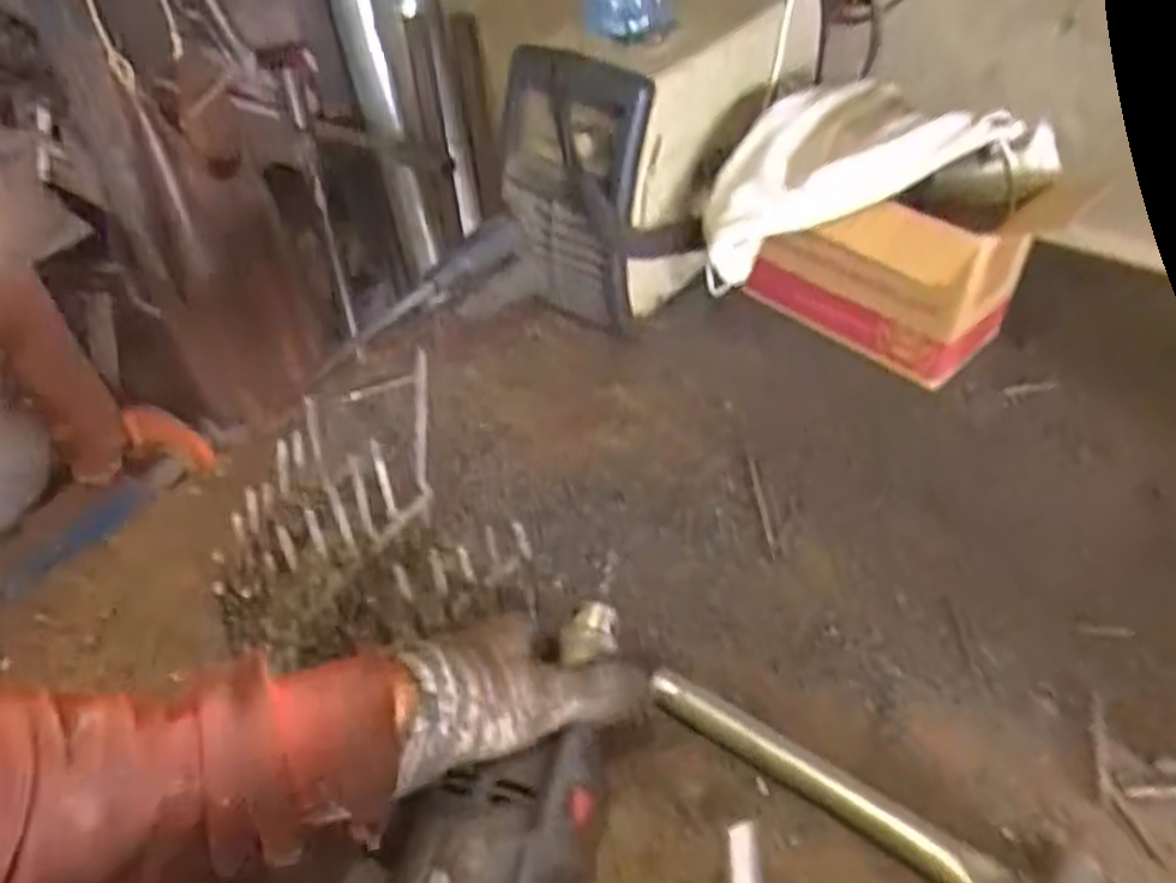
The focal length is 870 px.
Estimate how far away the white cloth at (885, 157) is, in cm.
71.8
